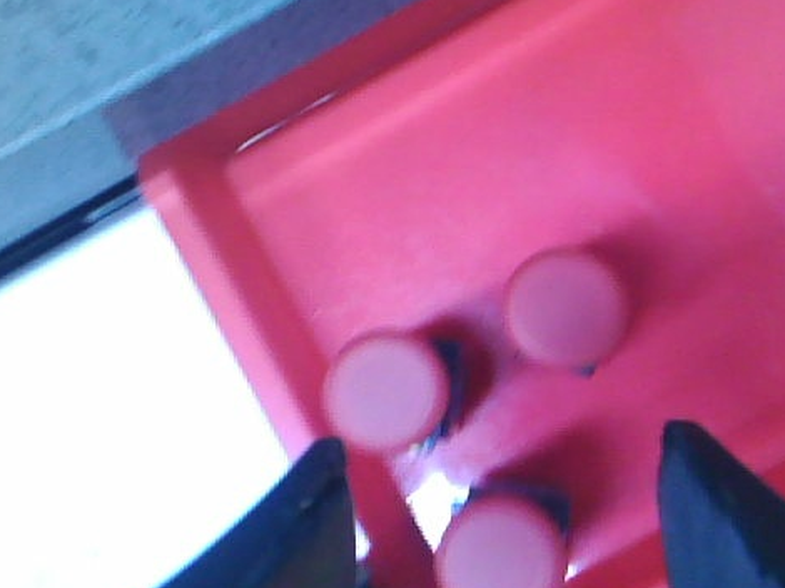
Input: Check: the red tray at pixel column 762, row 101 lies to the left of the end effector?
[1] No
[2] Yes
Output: [1] No
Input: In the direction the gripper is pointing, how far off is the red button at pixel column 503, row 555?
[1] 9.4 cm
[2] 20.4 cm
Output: [1] 9.4 cm
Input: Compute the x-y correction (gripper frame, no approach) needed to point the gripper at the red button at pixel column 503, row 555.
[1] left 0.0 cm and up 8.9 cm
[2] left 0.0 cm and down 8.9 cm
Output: [2] left 0.0 cm and down 8.9 cm
